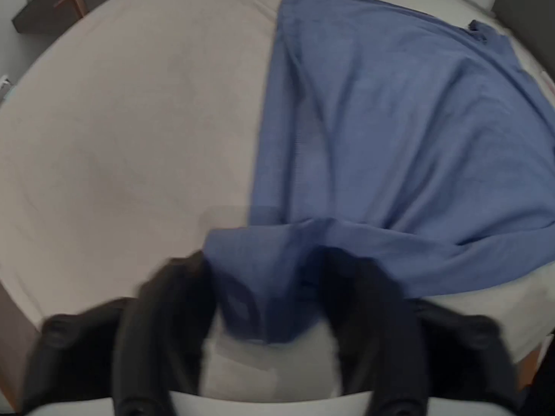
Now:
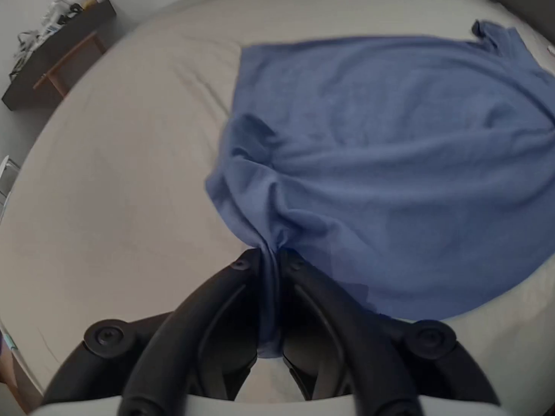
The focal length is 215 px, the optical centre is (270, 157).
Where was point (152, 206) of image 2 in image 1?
[208, 49]
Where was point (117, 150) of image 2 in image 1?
[167, 26]
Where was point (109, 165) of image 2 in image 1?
[158, 33]
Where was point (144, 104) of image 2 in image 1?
[194, 4]
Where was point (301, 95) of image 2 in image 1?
[334, 15]
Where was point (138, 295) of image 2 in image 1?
[181, 102]
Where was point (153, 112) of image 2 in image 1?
[205, 7]
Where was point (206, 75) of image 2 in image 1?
out of view
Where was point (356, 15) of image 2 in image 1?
out of view
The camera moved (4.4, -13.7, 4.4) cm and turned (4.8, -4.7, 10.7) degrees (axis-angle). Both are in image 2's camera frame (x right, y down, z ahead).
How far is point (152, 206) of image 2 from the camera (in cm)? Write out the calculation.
Same point in image 1: (208, 49)
Lens distortion: too large to triangulate
Depth by eye ≈ 18.6 cm
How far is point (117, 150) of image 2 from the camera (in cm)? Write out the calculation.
Same point in image 1: (167, 26)
Lens distortion: too large to triangulate
Depth by eye ≈ 24.9 cm
